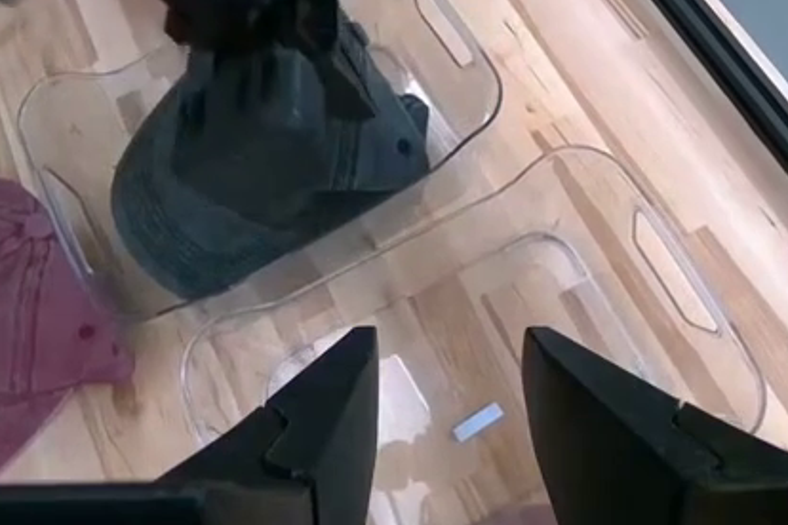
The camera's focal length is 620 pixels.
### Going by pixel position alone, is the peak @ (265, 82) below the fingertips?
No.

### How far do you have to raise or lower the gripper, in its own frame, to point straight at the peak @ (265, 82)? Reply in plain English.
For the arm to point straight at the peak @ (265, 82), its up/down shift in the tool frame is 0.034 m up.

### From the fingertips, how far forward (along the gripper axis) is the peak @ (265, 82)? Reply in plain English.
The axial distance from the jaws to the peak @ (265, 82) is 0.120 m.

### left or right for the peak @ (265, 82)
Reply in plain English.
Compared with the jaws, the peak @ (265, 82) is off to the left.

